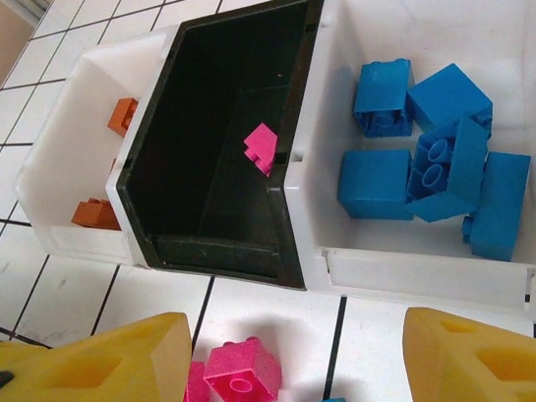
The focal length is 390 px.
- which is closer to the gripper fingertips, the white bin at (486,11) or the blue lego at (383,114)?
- The blue lego
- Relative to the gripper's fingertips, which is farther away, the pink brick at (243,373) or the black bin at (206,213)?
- The black bin
